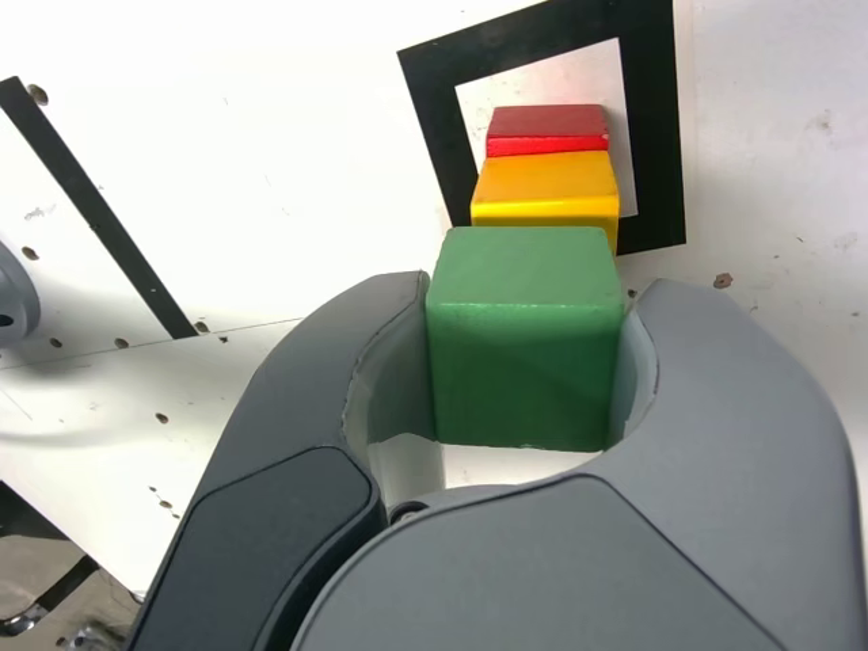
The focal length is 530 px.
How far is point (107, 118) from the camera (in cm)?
24.1
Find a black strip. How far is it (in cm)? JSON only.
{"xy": [155, 294], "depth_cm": 30.1}
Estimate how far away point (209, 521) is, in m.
0.068
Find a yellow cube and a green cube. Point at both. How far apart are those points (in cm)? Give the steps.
Yellow cube: pixel (540, 189), depth ≈ 14.9 cm
Green cube: pixel (525, 301), depth ≈ 10.1 cm
Difference in the image plane ≈ 3.6 cm
Depth difference = 14.9 - 10.1 = 4.8 cm
Total distance = sqrt(difference in the image plane^2 + depth difference^2) = sqrt(3.6^2 + 4.8^2) = 6.0 cm
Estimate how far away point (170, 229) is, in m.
0.272
